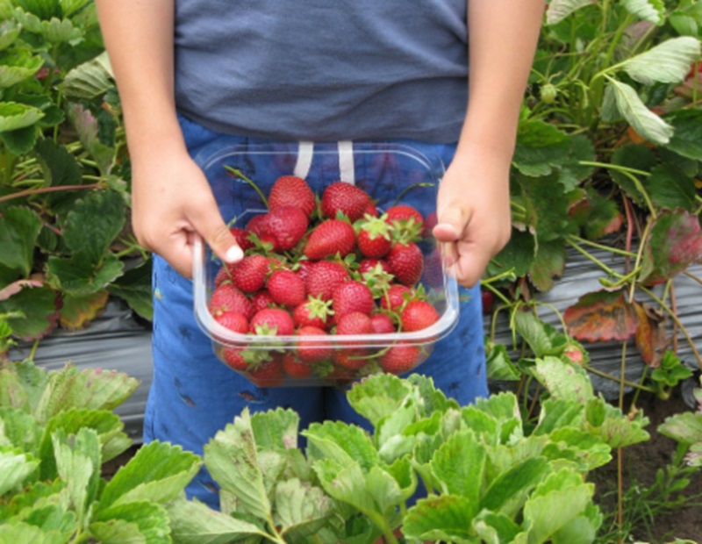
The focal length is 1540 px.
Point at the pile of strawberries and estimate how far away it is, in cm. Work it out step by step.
Position in the image: (325, 287)
Opposite edges: (219, 347), (428, 232)
Apparent size = √((428 − 219)² + (347 − 232)²) = 239 px
Real size ≈ 15.3 cm
Depth = focal length × real size / apparent size = 1540 × 15.3 / 239 = 98.6 cm
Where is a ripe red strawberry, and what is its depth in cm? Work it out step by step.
Position in the image: (330, 239)
Opposite edges: (304, 250), (353, 231)
Apparent size = √((353 − 304)² + (250 − 231)²) = 53 px
Real size ≈ 3.5 cm
Depth = focal length × real size / apparent size = 1540 × 3.5 / 53 = 101.7 cm
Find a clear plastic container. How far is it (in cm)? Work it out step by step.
Position in the image: (325, 169)
Opposite edges: (319, 146), (333, 385)
Apparent size = √((333 − 319)² + (385 − 146)²) = 239 px
Real size ≈ 16.3 cm
Depth = focal length × real size / apparent size = 1540 × 16.3 / 239 = 105.0 cm
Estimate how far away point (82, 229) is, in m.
1.45
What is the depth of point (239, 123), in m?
1.03
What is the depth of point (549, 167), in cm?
148.9
